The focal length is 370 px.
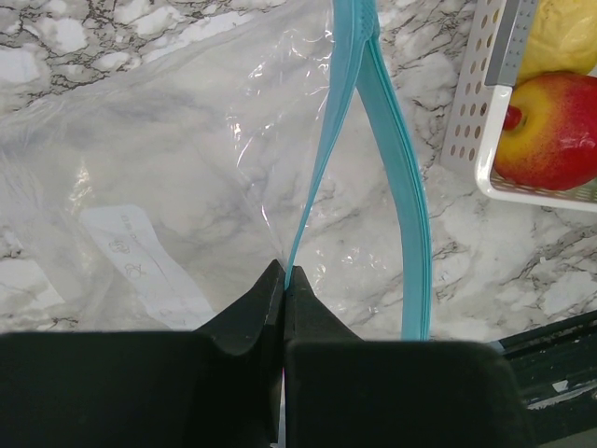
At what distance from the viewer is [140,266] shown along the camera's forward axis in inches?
12.04

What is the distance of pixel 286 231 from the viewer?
30.7 cm

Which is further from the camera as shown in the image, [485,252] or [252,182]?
[485,252]

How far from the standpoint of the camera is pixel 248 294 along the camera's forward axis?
0.106 metres

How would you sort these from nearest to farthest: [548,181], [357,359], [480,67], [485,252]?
[357,359]
[548,181]
[480,67]
[485,252]

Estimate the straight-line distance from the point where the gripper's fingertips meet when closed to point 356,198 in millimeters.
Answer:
169

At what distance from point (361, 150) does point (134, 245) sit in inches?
7.90

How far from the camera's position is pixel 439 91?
28.3 cm

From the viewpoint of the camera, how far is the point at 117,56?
0.259 m

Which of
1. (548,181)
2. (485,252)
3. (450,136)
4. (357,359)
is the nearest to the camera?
(357,359)

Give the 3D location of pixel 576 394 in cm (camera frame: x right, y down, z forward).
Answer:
(29.6, 17.8, 38.8)

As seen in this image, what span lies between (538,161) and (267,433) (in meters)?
0.222

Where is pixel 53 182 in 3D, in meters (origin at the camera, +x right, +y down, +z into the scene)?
(-0.193, -0.036, 0.281)

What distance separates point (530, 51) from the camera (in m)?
0.225

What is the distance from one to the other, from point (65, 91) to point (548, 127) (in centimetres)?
32.2

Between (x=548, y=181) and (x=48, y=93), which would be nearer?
(x=548, y=181)

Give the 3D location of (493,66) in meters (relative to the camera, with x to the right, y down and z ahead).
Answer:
(0.111, -0.093, 0.209)

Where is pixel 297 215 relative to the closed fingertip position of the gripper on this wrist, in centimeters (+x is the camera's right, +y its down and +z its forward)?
(0.3, -3.0, 15.5)

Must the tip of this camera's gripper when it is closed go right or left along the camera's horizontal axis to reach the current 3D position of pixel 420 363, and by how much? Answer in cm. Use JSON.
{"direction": "right", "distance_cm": 1.7}

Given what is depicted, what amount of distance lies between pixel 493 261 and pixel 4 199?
41.5 cm

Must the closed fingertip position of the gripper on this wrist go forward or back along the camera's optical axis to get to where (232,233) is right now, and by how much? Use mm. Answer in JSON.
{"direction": "forward", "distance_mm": 156}

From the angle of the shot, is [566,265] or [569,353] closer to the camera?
[566,265]

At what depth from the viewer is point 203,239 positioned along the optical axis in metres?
0.304

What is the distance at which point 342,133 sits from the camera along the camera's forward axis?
28.8 centimetres

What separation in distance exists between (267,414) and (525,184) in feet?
0.770

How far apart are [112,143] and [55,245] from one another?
0.100m

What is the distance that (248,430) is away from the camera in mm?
66
